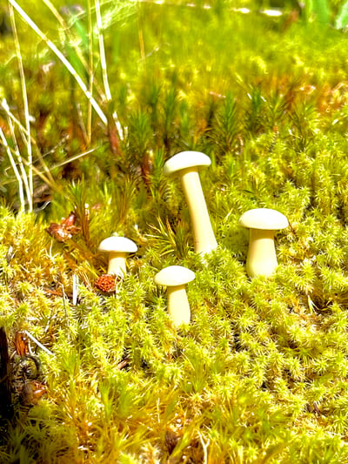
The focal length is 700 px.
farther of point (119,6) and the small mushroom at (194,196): Point (119,6).
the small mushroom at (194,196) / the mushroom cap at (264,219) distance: 0.034 metres.
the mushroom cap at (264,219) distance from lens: 0.255 metres.
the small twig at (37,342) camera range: 0.249 metres.
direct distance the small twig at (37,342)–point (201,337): 0.058 metres.
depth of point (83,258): 0.288 metres.
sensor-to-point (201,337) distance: 0.254 metres.
